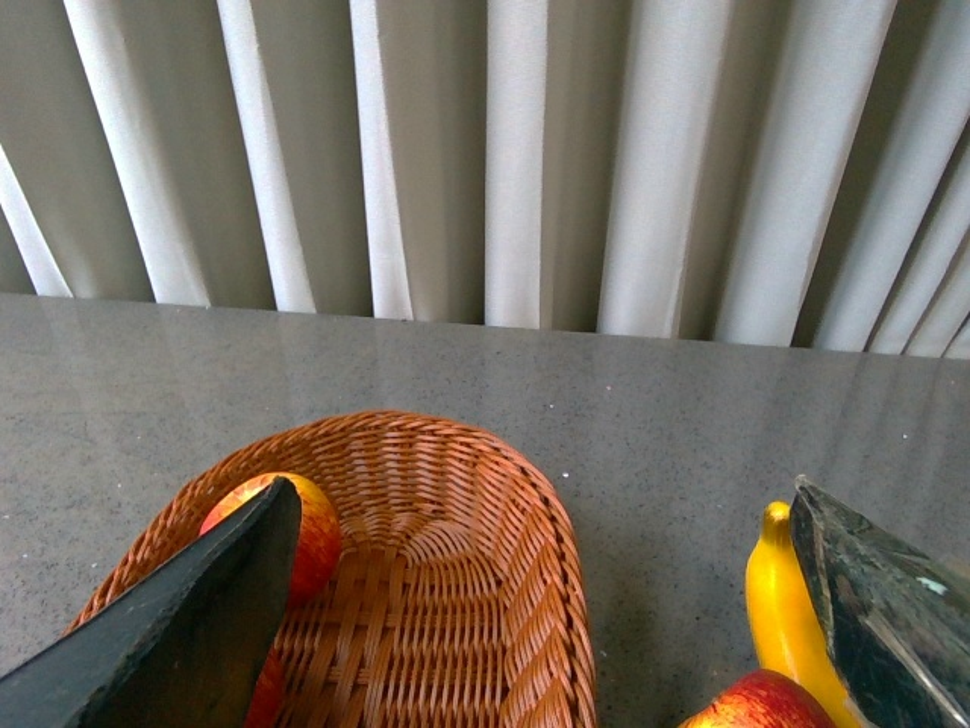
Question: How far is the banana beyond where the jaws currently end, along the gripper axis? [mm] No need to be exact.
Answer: approximately 120 mm

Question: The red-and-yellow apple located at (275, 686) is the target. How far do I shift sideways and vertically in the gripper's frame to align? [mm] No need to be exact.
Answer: left by 107 mm and down by 198 mm

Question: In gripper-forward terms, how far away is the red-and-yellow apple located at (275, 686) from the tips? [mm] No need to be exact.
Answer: approximately 93 mm

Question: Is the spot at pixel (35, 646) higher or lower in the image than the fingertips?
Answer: lower

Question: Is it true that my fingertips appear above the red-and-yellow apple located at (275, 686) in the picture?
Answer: yes

